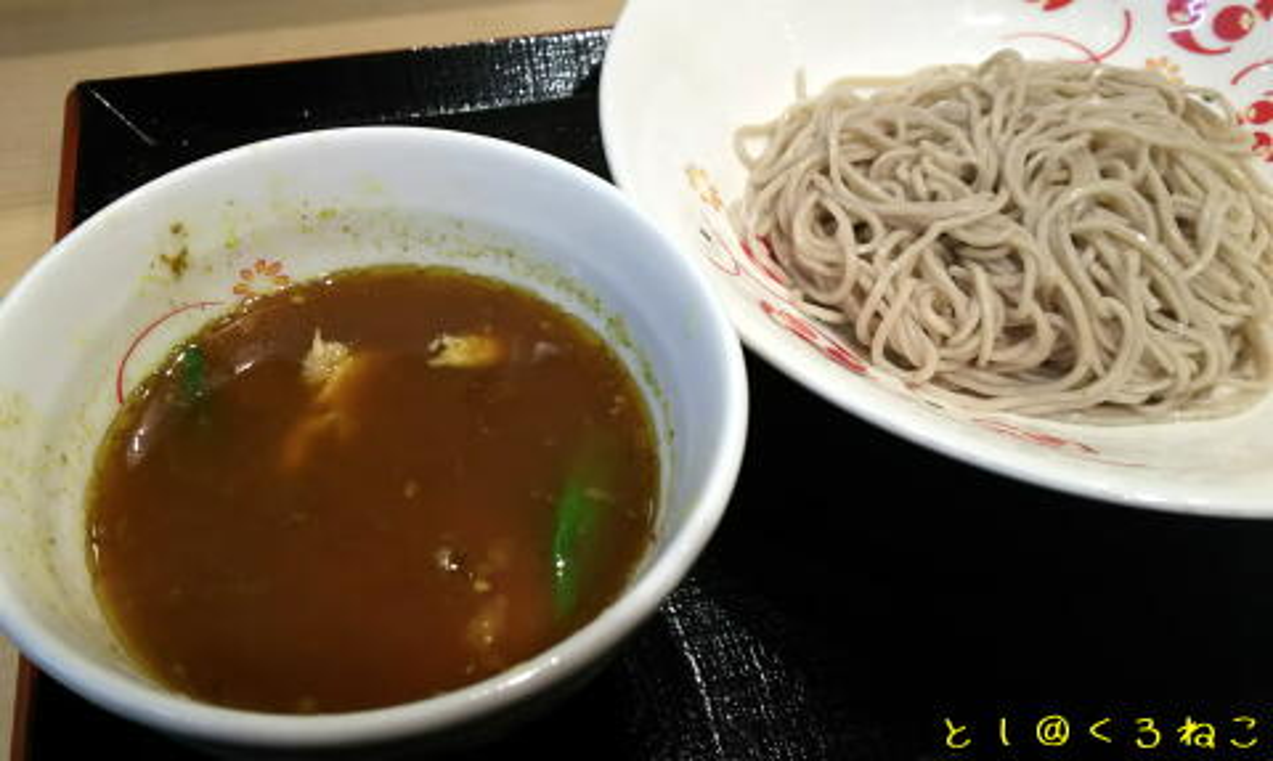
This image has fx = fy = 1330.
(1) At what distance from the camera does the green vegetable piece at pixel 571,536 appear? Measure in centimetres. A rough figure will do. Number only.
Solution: 24
